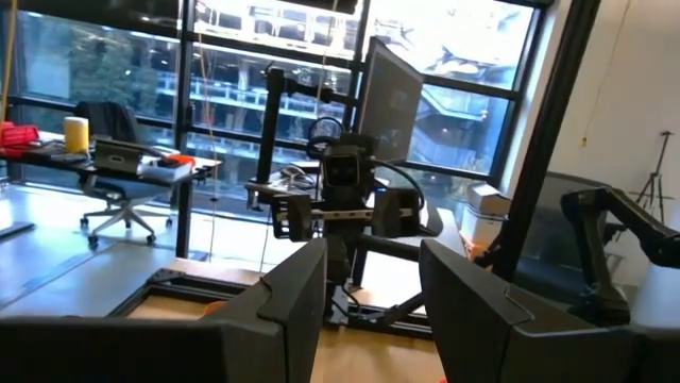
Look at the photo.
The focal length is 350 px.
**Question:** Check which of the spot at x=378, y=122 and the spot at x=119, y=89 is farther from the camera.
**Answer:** spot at x=119, y=89

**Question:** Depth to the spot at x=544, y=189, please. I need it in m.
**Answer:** 2.31

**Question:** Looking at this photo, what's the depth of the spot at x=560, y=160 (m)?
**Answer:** 2.90

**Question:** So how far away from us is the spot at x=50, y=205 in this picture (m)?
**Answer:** 3.08

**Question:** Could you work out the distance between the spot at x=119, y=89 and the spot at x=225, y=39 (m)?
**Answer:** 1.18

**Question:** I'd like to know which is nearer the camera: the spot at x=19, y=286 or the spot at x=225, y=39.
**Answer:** spot at x=19, y=286

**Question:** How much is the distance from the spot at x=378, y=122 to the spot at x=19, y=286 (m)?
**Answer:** 2.32

